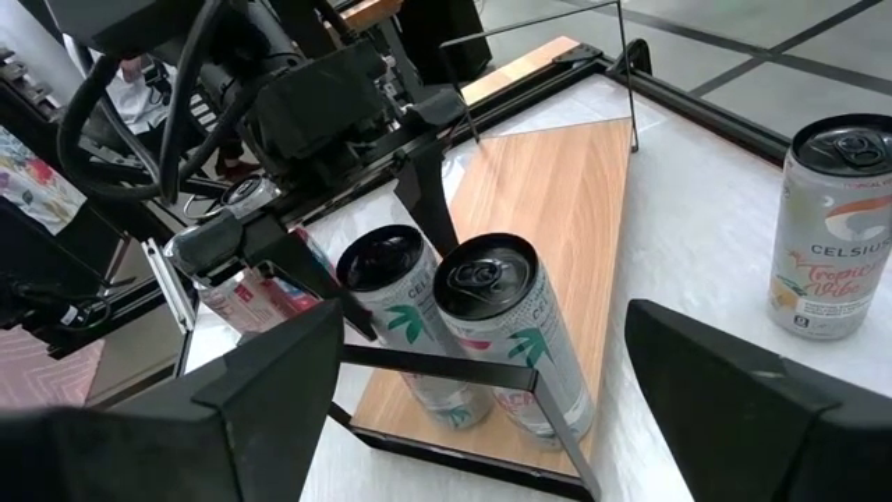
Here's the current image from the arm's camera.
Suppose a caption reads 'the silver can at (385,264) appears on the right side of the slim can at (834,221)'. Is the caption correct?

no

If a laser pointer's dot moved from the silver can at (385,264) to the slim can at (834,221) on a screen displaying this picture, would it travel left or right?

right

